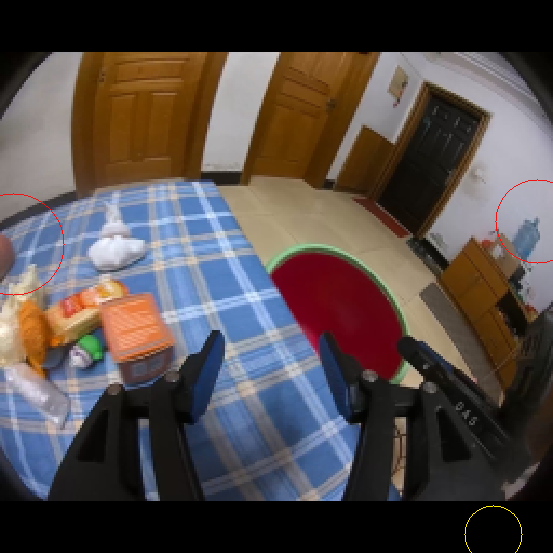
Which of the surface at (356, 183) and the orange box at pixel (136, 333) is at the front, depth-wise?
the orange box at pixel (136, 333)

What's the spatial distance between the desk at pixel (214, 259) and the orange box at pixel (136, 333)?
around 13.9 centimetres

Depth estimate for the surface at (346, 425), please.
around 15.1 centimetres

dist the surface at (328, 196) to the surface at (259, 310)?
around 214.4 centimetres

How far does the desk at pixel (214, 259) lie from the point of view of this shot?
around 23.7 centimetres

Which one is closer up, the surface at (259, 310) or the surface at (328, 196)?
the surface at (259, 310)

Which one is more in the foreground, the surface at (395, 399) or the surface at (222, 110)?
the surface at (395, 399)

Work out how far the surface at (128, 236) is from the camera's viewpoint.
around 19.4 centimetres

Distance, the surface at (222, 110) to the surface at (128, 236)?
around 141.4 centimetres

